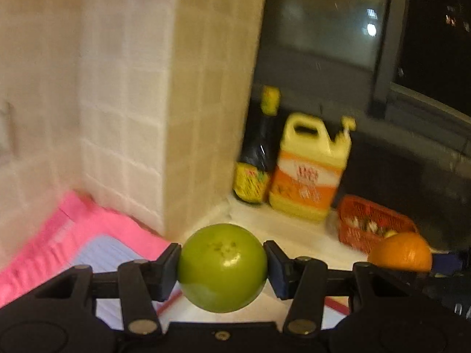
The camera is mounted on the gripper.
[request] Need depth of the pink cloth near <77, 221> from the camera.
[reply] 44.5 centimeters
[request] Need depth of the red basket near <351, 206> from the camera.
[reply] 59.7 centimeters
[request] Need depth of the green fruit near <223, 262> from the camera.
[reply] 12.1 centimeters
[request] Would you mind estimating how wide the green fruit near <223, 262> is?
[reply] 4.4 centimeters
